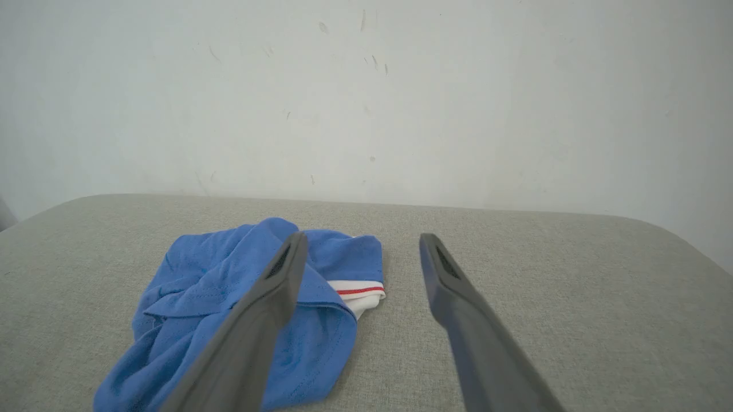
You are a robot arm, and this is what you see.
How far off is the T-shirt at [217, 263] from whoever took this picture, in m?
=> 0.233 m
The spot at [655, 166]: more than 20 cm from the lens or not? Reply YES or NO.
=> YES
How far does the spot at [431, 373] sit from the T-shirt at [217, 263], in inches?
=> 7.3 in
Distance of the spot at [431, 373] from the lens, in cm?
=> 20.2 cm
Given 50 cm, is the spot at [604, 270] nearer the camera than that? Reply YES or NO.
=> YES
